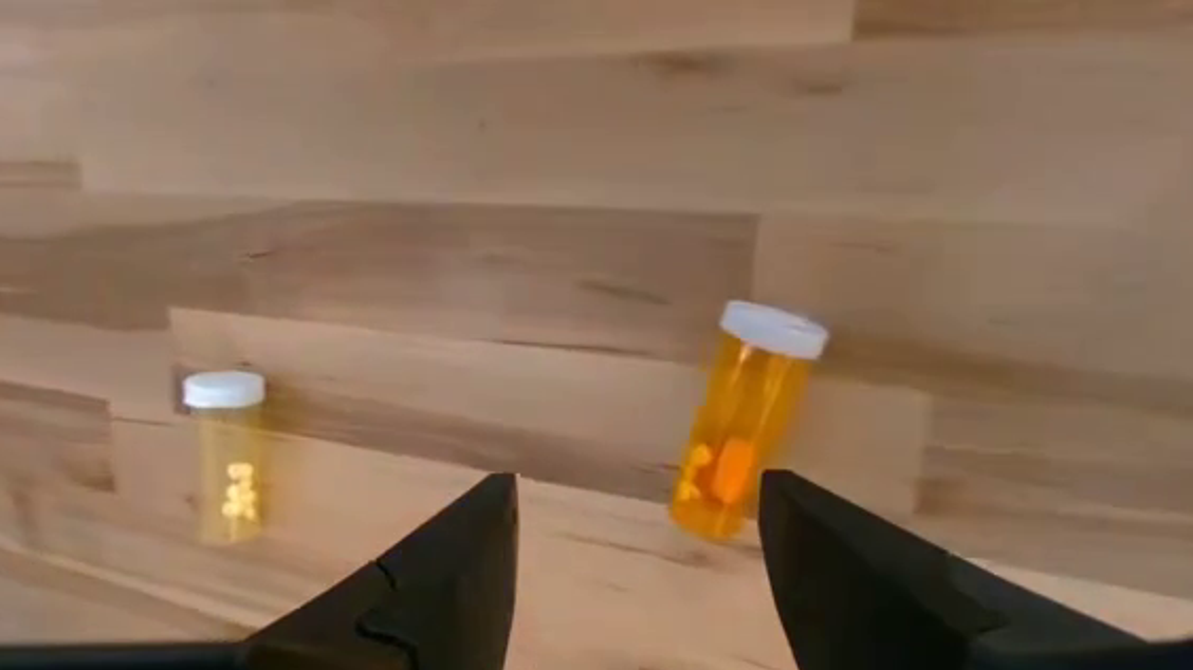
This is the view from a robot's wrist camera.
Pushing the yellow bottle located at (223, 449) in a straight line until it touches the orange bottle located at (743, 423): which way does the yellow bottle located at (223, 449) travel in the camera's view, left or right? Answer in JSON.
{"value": "right"}
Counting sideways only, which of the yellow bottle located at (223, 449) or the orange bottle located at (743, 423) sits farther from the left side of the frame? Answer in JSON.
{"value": "the orange bottle"}
